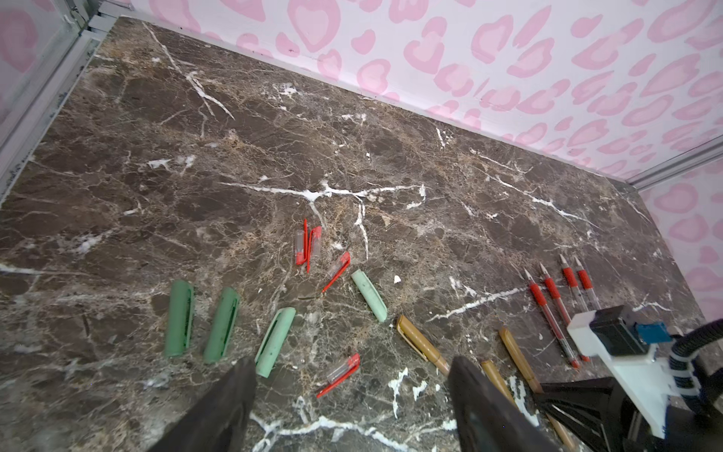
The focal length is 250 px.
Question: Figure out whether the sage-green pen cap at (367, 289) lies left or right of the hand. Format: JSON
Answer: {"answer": "right"}

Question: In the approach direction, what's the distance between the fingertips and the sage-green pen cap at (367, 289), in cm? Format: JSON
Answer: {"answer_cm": 15.8}

